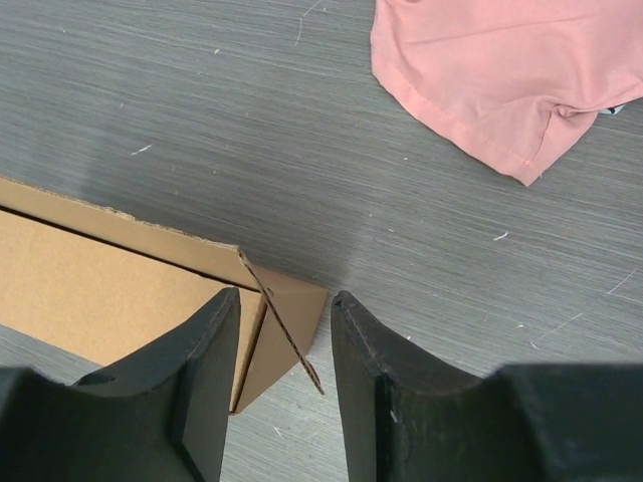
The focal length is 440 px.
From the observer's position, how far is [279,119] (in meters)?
0.41

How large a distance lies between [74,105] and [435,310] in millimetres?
415

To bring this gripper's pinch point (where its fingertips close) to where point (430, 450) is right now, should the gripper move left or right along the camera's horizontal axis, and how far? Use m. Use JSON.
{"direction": "right", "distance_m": 0.027}

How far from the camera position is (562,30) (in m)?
0.35

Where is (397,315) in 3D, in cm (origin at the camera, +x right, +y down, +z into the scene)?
(6.3, 6.3, 36.7)

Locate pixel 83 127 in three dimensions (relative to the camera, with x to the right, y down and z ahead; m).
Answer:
(-0.248, -0.119, 0.437)

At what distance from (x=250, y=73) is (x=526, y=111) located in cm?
24.5

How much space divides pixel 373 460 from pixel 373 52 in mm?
381

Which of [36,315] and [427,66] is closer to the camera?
[36,315]

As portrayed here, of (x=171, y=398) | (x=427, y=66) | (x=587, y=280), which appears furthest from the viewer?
(x=427, y=66)

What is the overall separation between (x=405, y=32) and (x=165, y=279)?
0.31 meters

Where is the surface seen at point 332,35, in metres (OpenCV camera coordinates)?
(0.009, -0.193, 0.410)

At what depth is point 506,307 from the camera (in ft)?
1.17

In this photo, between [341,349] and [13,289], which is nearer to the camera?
[341,349]

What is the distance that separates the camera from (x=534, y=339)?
350 mm

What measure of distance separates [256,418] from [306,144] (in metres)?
0.25

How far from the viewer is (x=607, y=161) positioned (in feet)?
1.18

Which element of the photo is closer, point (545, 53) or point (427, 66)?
point (545, 53)

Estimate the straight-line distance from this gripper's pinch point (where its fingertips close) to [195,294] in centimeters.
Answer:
6.7

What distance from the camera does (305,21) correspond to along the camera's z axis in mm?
416

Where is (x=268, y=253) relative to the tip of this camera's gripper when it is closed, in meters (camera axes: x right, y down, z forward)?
(-0.034, -0.009, 0.242)

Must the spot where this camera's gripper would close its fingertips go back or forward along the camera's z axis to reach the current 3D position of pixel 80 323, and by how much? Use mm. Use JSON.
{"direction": "forward", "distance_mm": 61}

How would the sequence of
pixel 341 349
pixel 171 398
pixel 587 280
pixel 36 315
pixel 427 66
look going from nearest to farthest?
1. pixel 171 398
2. pixel 341 349
3. pixel 36 315
4. pixel 587 280
5. pixel 427 66

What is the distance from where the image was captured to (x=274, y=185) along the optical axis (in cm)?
39.8

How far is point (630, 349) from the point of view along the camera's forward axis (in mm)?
339

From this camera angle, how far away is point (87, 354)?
0.687 ft

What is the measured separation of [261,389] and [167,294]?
7.6 cm
